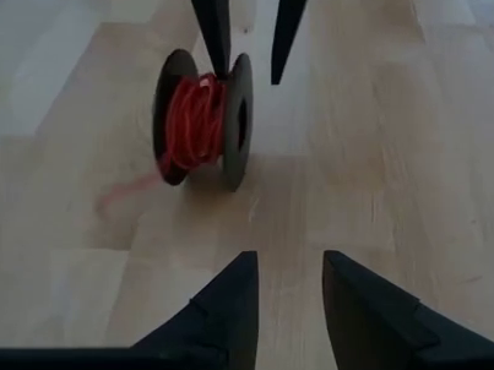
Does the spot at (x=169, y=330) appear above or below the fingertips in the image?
In the image, the spot at (x=169, y=330) is below the fingertips.
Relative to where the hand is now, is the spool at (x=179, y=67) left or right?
Looks like left.
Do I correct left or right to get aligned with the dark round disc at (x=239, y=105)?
Looks like left.
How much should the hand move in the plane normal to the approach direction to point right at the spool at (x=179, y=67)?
You'd move 0.046 m to the left and 0.048 m up.
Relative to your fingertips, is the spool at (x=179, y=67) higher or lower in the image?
The spool at (x=179, y=67) is higher in the image.
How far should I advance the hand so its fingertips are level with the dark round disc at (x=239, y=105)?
About 0.107 m, forward only.
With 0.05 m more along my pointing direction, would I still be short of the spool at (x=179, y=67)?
yes
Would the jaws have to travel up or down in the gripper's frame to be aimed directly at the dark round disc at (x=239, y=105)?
Move up.
